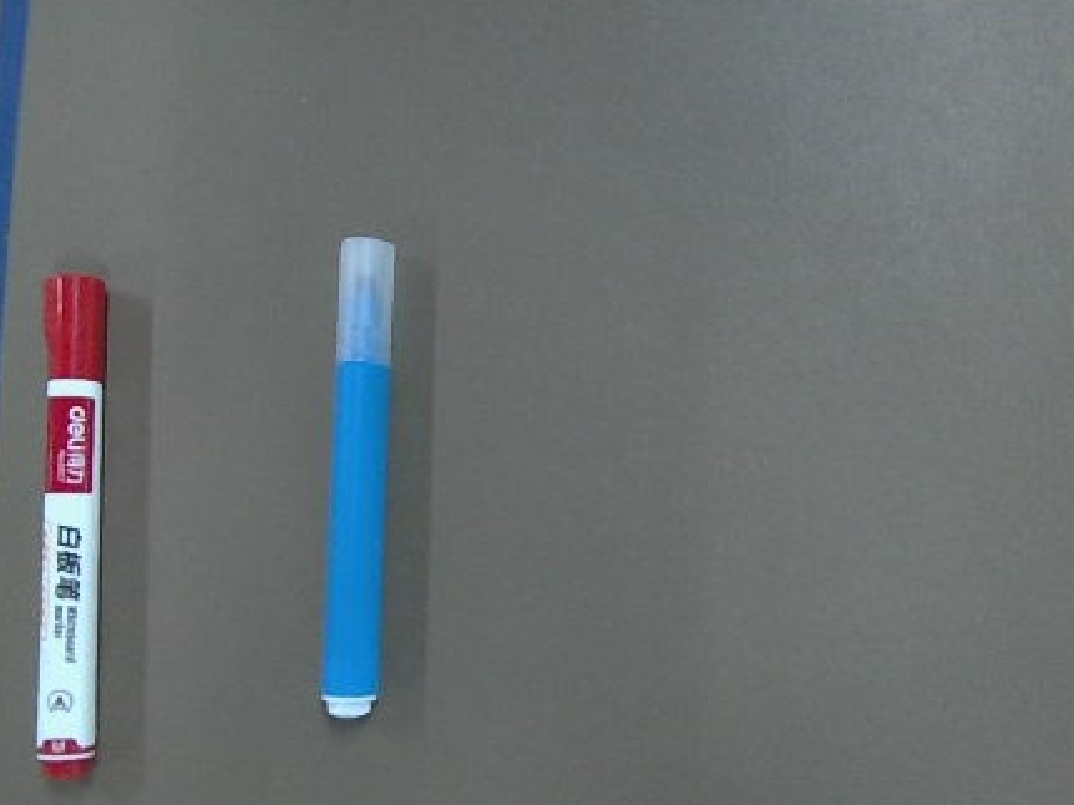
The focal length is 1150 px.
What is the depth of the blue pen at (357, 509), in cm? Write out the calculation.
Real size ≈ 13.4 cm
Opposite edges: (350, 719), (367, 238)
Size in the image = √((367 − 350)² + (719 − 238)²) = 481 px
Distance = focal length × real size ÷ size in the image = 1150 × 13.4 ÷ 481 = 32.0 cm
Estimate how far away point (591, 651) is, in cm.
31.8
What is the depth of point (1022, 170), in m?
0.312
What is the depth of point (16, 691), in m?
0.341
